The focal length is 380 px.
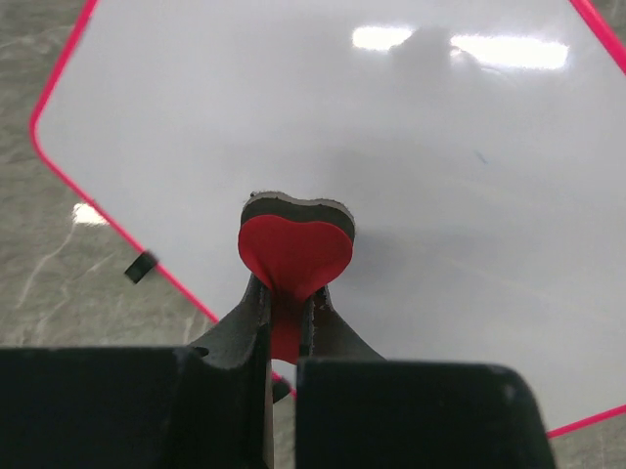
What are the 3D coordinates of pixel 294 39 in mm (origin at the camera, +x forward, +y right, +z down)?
(204, -9, -106)

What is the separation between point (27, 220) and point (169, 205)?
132 mm

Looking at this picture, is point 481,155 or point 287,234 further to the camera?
point 481,155

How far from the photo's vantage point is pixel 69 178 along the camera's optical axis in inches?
11.14

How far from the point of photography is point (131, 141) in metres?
0.256

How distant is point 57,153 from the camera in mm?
276

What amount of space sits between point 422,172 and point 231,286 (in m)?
0.159

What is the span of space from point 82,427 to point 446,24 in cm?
21.1

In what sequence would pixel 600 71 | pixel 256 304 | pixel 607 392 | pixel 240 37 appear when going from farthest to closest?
1. pixel 607 392
2. pixel 240 37
3. pixel 600 71
4. pixel 256 304

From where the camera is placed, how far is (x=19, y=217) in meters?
0.303

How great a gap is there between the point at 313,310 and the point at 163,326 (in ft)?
0.837

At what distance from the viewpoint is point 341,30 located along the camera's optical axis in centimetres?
19.7

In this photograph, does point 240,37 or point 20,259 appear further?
point 20,259

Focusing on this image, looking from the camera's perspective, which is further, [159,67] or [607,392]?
[607,392]

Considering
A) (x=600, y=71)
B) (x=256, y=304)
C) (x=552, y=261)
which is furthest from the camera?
(x=552, y=261)

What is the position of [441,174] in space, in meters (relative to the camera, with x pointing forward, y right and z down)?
(0.222, 0.076, -0.036)

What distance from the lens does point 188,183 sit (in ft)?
0.847

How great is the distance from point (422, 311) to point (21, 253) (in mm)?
312

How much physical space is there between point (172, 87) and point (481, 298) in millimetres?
239

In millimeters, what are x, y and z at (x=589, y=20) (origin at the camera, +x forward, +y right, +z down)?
(172, 126, -99)

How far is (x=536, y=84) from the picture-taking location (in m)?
0.187

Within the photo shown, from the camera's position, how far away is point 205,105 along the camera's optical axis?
9.17 inches

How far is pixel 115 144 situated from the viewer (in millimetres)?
260
